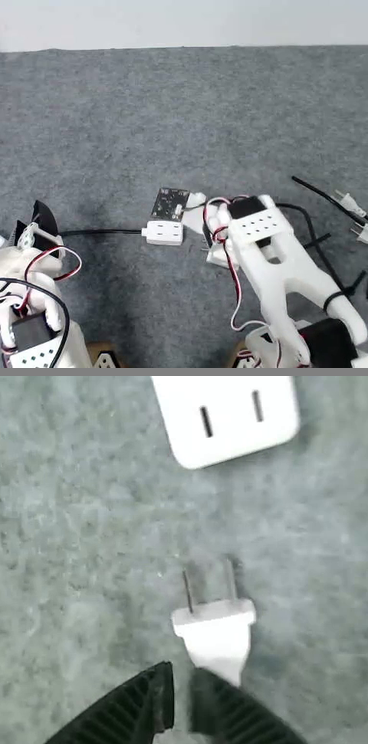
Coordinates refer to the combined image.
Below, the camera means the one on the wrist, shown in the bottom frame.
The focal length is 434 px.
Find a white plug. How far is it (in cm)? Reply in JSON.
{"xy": [214, 625], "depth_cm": 13.1}
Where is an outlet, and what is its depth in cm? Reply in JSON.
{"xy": [224, 415], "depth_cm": 9.9}
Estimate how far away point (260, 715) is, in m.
0.107
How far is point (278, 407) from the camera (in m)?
0.100
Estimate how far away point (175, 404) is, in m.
0.097
